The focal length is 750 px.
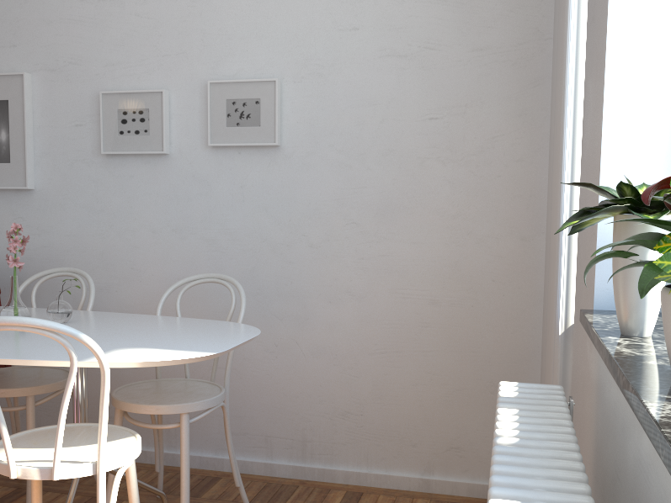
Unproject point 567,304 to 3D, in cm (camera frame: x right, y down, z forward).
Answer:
(55, 13, 179)

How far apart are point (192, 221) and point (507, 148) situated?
1372 millimetres

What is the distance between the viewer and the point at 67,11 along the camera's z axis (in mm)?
3374

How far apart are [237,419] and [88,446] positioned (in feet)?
4.21

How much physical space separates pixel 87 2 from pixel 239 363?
174cm

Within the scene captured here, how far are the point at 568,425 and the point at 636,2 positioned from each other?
1041 mm

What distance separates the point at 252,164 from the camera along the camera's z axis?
3.21m

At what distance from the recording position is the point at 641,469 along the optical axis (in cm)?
112

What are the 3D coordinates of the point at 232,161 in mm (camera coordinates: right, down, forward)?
(-443, -389, 3230)

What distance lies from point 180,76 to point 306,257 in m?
0.96

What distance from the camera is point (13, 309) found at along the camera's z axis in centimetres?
249

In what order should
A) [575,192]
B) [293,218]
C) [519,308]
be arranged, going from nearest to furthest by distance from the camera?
1. [575,192]
2. [519,308]
3. [293,218]

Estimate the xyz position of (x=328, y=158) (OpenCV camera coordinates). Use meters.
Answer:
(-0.03, -0.39, 3.13)

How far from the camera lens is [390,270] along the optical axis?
3.10 metres

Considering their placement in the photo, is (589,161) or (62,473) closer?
(62,473)

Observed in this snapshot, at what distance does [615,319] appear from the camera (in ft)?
5.59

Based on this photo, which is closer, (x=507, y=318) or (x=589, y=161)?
(x=589, y=161)

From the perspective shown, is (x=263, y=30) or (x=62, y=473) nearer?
(x=62, y=473)

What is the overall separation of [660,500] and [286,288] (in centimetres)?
233

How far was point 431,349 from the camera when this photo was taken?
3073 millimetres

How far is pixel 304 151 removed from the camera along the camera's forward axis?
3156 mm

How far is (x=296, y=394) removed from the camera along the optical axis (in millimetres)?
3219

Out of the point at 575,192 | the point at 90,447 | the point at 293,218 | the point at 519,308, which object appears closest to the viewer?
the point at 575,192
